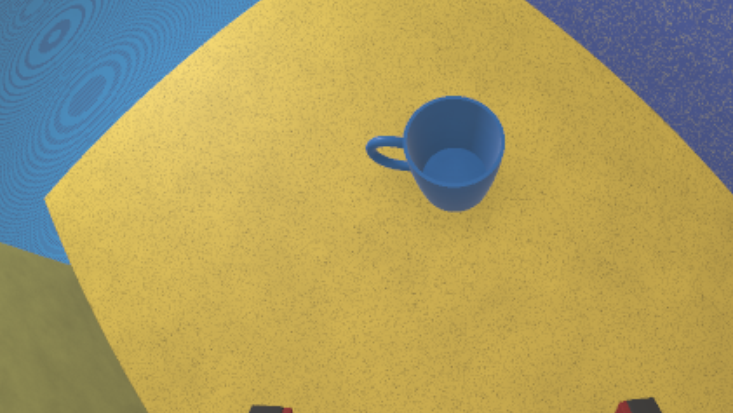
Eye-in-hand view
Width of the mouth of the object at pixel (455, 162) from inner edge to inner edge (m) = 0.079
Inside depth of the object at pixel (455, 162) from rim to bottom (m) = 0.085
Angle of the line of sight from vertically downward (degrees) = 21
